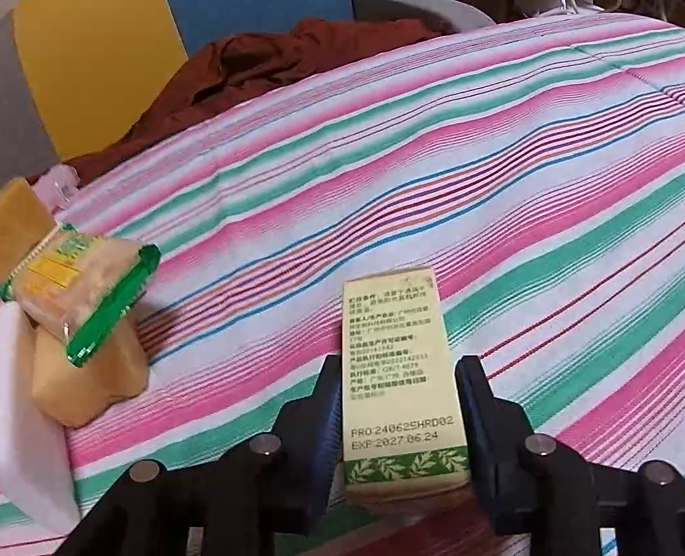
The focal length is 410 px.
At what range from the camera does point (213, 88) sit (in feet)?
1.504

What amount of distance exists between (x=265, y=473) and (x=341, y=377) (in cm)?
4.1

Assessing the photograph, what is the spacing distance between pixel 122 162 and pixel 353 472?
0.399 meters

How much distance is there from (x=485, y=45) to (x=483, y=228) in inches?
9.98

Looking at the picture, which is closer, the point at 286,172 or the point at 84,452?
the point at 84,452

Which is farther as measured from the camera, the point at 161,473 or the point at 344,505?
the point at 344,505

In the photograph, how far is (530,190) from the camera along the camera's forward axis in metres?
0.180

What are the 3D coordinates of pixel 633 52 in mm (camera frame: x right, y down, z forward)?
(264, -211, 262)

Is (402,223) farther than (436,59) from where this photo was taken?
No

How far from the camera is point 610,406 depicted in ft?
0.346

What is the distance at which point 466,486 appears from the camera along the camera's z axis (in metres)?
0.085

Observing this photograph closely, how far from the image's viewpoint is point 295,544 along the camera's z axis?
0.353ft

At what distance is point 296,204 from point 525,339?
5.62 inches

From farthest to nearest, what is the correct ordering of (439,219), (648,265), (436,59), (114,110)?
(114,110) > (436,59) > (439,219) > (648,265)

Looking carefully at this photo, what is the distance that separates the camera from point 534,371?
4.83 inches

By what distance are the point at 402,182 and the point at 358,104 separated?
0.371 feet

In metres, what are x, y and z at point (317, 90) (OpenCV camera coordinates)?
(-0.025, -0.158, 0.320)

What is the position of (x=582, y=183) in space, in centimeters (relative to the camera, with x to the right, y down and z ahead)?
(11.9, -4.7, 17.3)

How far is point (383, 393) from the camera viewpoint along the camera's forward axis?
0.101m

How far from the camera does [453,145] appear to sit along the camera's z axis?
0.220 metres

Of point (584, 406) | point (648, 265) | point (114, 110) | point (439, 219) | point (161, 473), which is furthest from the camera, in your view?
point (114, 110)

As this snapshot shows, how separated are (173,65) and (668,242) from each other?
2.919 feet

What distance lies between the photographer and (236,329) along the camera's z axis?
175 millimetres
